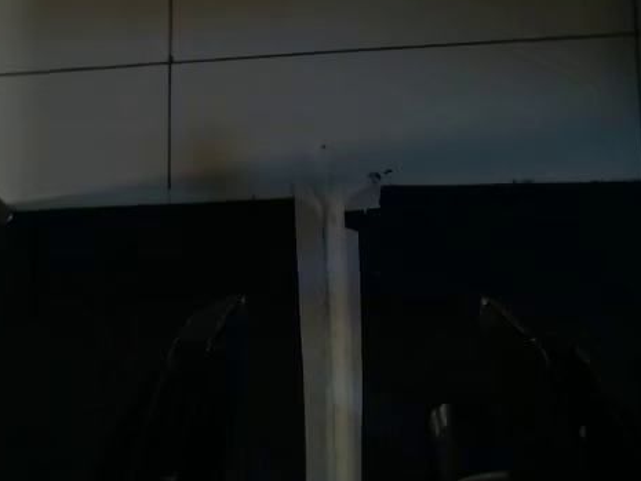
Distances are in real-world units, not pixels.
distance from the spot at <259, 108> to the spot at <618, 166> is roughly 40.3 cm
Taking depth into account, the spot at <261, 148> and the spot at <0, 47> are 35.4 cm apart.
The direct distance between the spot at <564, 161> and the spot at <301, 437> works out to 40.9 cm.
